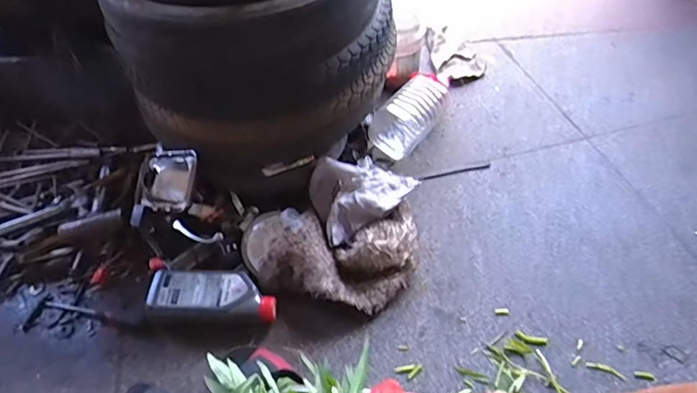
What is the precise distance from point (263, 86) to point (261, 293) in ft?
1.283

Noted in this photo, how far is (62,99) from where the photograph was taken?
112.0 centimetres

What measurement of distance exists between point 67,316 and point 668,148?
4.475ft

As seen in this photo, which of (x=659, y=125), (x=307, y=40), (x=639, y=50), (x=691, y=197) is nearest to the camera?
(x=307, y=40)

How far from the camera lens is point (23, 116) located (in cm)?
118.5

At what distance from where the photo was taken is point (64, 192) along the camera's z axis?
41.89 inches

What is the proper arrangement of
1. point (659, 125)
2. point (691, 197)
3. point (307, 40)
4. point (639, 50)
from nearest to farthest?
1. point (307, 40)
2. point (691, 197)
3. point (659, 125)
4. point (639, 50)

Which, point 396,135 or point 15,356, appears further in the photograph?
point 396,135

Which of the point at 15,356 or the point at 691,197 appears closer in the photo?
the point at 15,356

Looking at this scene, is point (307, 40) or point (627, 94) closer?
point (307, 40)

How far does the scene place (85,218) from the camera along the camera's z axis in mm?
1006

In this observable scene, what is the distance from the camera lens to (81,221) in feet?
3.266

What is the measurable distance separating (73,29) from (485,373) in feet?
3.693

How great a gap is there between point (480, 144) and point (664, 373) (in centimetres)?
59.4

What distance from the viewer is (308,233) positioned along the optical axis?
3.084 feet

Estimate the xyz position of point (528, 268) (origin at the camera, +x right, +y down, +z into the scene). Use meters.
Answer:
(0.352, 0.140, 0.983)

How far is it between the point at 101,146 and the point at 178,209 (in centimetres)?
31.9

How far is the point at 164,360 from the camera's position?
2.863 ft

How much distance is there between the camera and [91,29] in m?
1.075

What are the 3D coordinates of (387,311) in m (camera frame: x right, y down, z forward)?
(0.070, 0.213, 0.923)

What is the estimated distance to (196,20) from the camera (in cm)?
67.8

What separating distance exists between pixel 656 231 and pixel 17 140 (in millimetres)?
1457

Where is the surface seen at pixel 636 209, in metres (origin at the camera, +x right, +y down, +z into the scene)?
(0.610, 0.026, 1.074)
